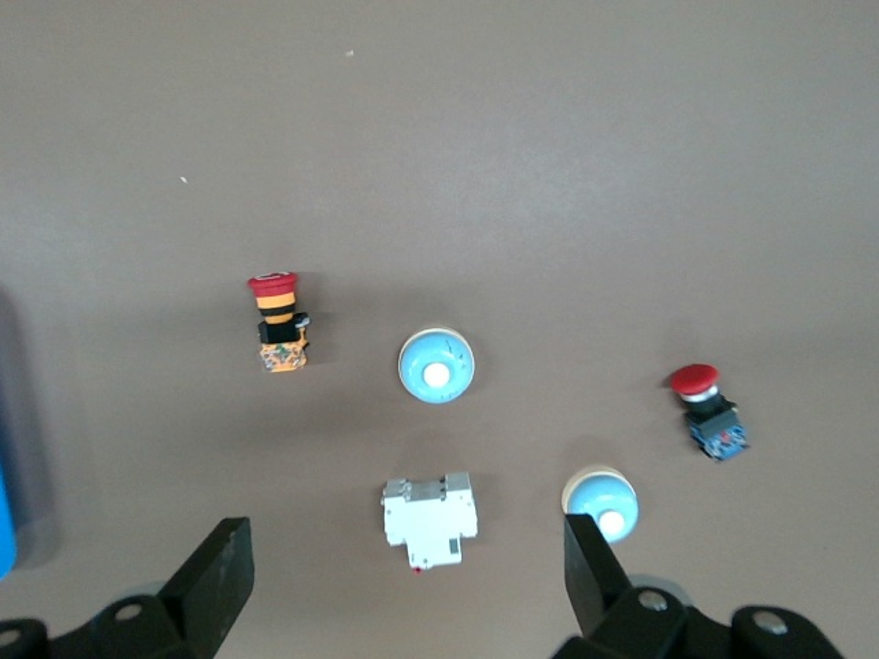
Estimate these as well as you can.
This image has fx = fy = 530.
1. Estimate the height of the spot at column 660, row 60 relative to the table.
0.000 m.
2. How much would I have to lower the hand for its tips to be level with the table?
0.293 m.
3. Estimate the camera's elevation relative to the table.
0.443 m.
